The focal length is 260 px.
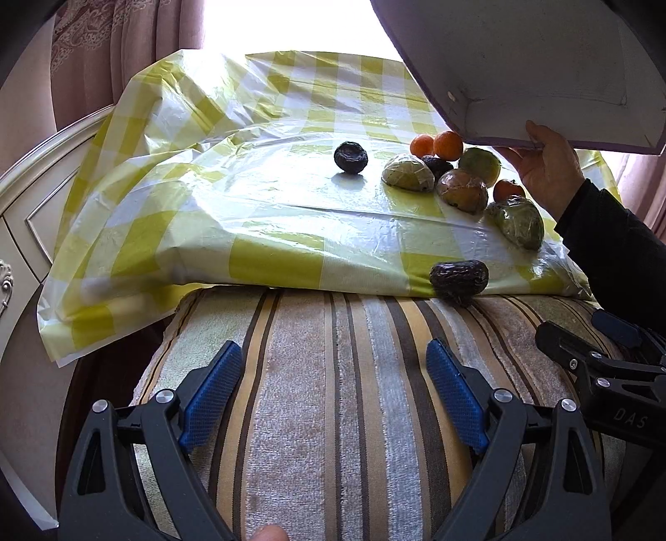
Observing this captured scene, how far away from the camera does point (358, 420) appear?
94 millimetres

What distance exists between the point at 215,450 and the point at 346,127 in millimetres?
496

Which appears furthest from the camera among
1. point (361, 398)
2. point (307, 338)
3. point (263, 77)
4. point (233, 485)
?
point (263, 77)

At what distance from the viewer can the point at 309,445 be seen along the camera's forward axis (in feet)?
0.281

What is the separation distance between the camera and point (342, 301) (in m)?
0.153

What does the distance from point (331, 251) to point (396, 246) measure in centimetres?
5.6

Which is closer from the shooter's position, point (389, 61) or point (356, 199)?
point (356, 199)

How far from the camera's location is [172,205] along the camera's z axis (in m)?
0.169

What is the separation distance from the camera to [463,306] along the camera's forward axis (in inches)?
5.87

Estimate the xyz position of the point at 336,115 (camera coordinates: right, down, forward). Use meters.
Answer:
(0.005, -0.344, 0.473)

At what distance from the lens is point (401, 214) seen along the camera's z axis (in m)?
0.223

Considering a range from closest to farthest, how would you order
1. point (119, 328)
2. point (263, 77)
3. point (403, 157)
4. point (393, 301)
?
point (393, 301), point (119, 328), point (403, 157), point (263, 77)

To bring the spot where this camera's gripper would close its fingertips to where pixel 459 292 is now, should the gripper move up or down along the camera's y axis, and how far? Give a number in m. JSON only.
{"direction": "up", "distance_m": 0.025}

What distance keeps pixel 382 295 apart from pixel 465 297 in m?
0.054

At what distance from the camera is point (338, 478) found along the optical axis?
0.074 m

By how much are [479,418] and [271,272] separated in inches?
5.18

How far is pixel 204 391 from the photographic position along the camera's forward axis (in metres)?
0.077

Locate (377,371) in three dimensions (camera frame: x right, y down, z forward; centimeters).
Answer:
(2.0, 4.4, 11.4)

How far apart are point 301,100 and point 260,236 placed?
0.485 meters

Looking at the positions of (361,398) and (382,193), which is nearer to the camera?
(361,398)

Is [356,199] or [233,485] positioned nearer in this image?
[233,485]

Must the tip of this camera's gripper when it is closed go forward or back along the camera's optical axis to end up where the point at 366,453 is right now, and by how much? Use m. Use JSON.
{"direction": "back", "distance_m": 0.048}

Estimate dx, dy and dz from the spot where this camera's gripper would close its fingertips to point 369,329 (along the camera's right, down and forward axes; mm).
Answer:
(18, -7, 3)

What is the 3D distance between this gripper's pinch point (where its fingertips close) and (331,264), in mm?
50

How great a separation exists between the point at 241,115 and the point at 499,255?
47.4 centimetres

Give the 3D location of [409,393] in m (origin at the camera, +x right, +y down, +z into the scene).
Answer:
(0.034, 0.052, 0.103)

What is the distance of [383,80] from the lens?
0.501 metres
